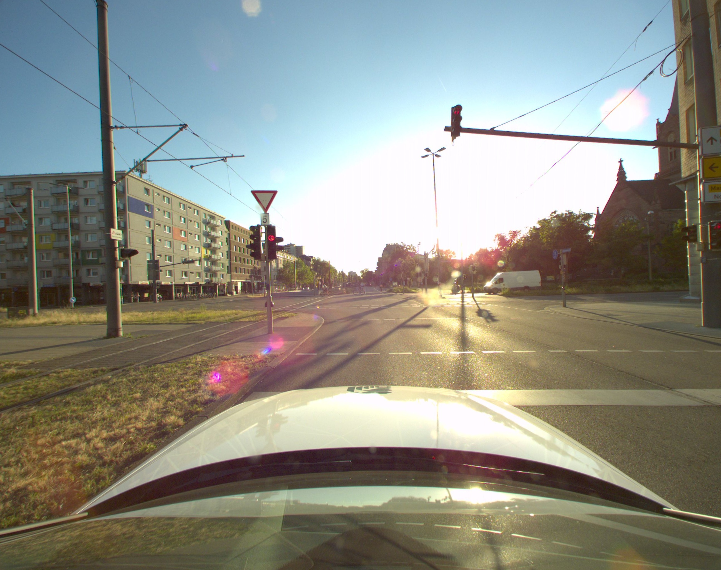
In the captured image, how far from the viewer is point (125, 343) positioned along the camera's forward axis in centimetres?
809

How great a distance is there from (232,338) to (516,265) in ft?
258

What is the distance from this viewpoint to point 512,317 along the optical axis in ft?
38.4

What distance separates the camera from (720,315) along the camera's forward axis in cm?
961

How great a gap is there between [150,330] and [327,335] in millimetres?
7277

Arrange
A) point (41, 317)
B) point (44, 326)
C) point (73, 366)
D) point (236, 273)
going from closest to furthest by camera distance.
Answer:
point (73, 366) → point (44, 326) → point (41, 317) → point (236, 273)

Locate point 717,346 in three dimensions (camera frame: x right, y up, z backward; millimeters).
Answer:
(8183, -1449, -6271)

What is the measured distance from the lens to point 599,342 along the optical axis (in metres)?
6.71

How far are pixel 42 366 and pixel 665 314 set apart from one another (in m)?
19.6

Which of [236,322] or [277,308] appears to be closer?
[236,322]

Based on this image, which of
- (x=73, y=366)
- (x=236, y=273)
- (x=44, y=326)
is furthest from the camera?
(x=236, y=273)

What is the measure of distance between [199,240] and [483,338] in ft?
226

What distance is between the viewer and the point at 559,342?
266 inches

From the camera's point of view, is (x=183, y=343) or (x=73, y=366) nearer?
(x=73, y=366)

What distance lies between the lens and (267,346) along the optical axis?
22.6 ft

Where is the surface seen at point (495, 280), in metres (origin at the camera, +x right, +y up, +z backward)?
(16.66, 0.34, -34.63)

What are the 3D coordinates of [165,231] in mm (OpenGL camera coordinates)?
(-38210, 9703, -51436)

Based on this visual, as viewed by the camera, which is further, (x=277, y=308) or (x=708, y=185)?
(x=277, y=308)

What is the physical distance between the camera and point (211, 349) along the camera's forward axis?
21.9ft

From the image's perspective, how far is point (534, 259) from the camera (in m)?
68.6

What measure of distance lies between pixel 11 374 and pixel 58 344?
3.45m

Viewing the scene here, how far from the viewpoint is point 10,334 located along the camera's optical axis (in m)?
9.69

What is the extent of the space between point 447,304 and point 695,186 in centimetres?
1272
